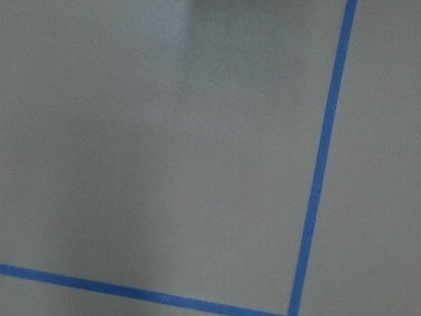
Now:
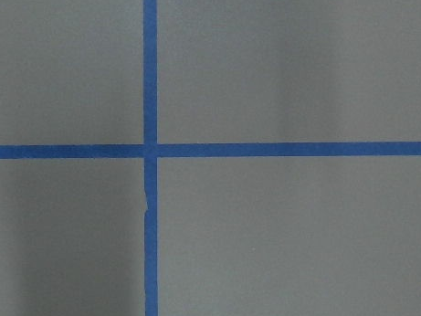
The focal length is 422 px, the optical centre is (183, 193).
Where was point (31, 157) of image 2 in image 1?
[194, 306]
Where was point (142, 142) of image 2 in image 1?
[283, 312]
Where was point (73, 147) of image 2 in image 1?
[229, 305]
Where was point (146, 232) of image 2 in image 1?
out of view
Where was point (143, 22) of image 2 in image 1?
[302, 222]
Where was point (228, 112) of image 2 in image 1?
[353, 302]
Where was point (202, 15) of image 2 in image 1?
[347, 225]
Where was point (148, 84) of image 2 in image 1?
[296, 269]
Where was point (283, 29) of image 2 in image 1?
[405, 249]
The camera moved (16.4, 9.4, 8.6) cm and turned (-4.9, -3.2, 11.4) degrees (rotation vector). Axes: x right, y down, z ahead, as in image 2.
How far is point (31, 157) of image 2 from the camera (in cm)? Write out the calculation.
In image 1: (194, 306)
Lens distortion: small
Without the rotation = (194, 306) rotated by (4.9, 3.2, -11.4) degrees = (235, 262)
Parallax in x = 235 - 31 = 204 px
Pixels from centre = 235 - 183 = 52 px
Depth = (focal length · move right - pixels from centre · move ahead) / parallax = (422 · 16.4 - 52 · 8.6) / 204 = (6920.8 - 447.2) / 204 = 6473.6 / 204 = 31.7 cm
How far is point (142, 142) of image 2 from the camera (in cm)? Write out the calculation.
In image 1: (283, 312)
Lens distortion: small
Without the rotation = (283, 312) rotated by (4.9, 3.2, -11.4) degrees = (324, 251)
Parallax in x = 324 - 142 = 182 px
Pixels from centre = 324 - 183 = 141 px
Depth = (focal length · move right - pixels from centre · move ahead) / parallax = (422 · 16.4 - 141 · 8.6) / 182 = (6920.8 - 1212.6) / 182 = 5708.2 / 182 = 31.4 cm
